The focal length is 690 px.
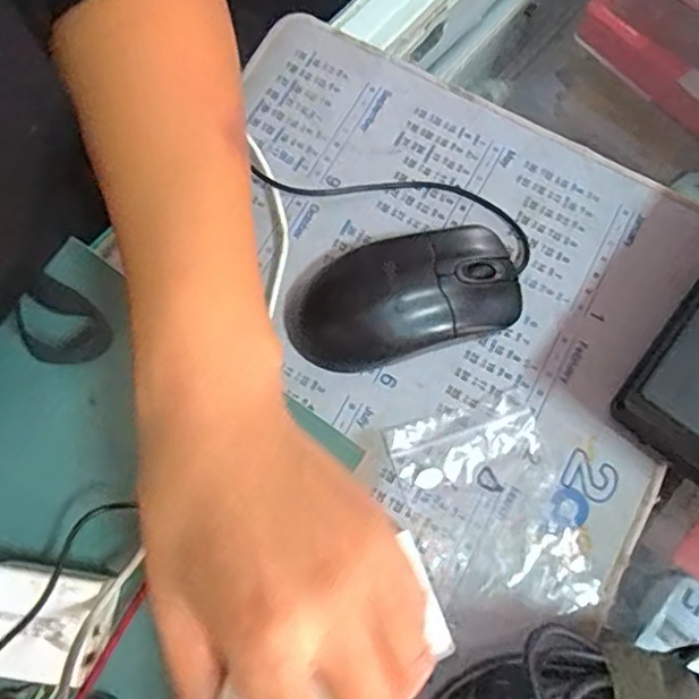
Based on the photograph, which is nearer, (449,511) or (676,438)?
(676,438)

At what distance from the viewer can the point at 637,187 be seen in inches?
13.95

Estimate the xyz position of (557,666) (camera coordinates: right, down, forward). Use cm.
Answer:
(8.1, 12.1, 26.9)

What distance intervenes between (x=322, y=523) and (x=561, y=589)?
15.1cm

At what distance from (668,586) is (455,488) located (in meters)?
0.24

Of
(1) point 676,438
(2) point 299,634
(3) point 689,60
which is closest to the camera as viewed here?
(2) point 299,634

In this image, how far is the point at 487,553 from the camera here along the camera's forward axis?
31.9 cm

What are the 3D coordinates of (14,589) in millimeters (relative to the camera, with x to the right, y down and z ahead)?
(-134, 96, 298)

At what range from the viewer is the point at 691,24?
1.561 feet

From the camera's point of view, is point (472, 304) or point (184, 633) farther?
point (472, 304)

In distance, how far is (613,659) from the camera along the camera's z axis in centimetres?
27.0

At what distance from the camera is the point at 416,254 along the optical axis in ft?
1.06

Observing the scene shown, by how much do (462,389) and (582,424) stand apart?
0.06 meters

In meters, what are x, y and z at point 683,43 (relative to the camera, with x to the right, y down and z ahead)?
(0.254, -0.232, 0.490)

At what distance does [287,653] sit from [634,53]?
1.699 feet

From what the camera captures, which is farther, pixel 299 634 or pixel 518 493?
pixel 518 493

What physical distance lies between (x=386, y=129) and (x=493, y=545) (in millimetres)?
223

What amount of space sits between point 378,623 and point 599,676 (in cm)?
11.0

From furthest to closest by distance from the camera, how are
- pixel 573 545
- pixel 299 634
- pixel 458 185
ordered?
pixel 458 185, pixel 573 545, pixel 299 634

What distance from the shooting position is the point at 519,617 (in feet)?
1.02

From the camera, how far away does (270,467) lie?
0.22 meters

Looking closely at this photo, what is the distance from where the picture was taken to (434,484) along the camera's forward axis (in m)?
0.33

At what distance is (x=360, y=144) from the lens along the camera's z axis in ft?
1.23
